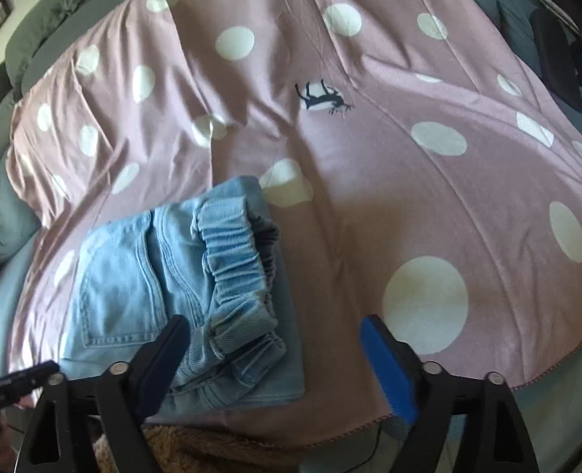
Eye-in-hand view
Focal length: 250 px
- Quick sanity check: the spot at pixel <179, 335> more than 6 in out from the camera? Return a boolean.
- false
- Quick sanity check: the spot at pixel <355, 164> more than 24 in out from the camera? Return a boolean.
- false
- Quick sanity check: the spot at pixel <340, 324> more than 2.9 in out from the camera? Return a boolean.
- true
